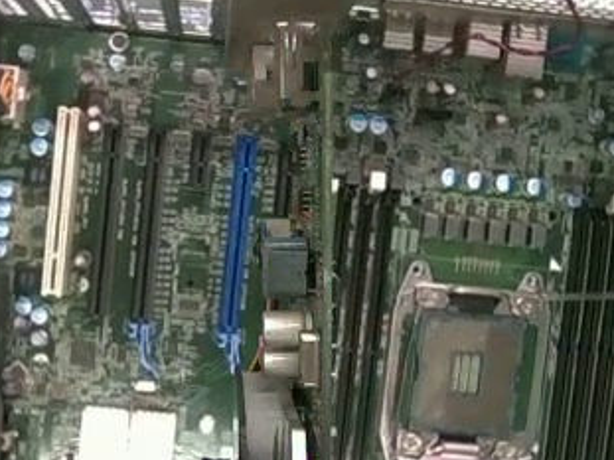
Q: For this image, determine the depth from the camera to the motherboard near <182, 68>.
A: 14.2 inches.
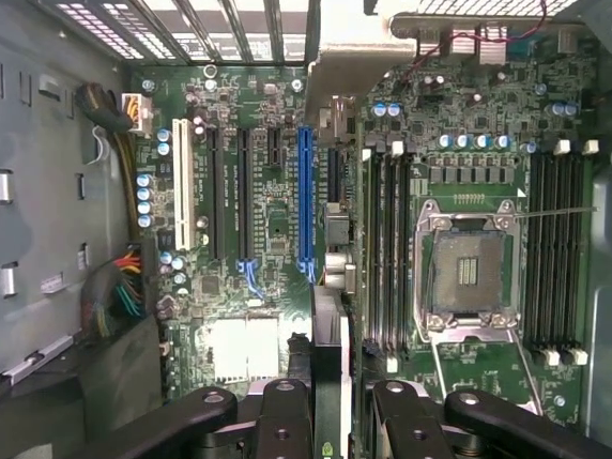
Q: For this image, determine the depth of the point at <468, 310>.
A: 11.7 inches.
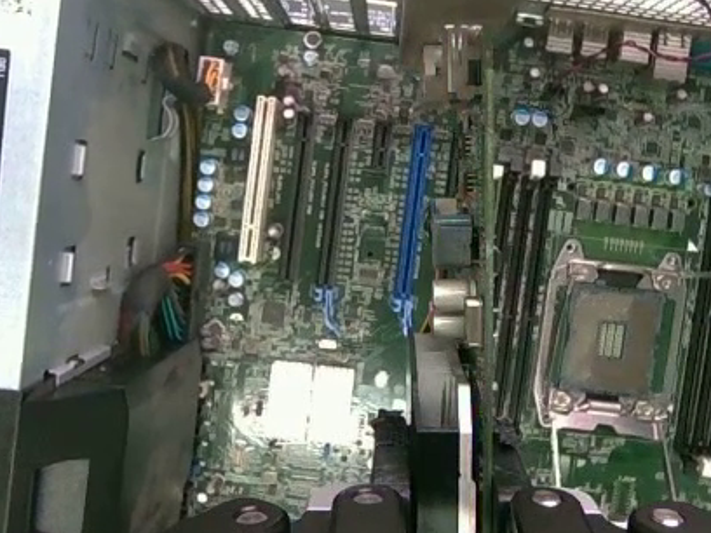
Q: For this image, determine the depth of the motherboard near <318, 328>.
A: 14.5 inches.
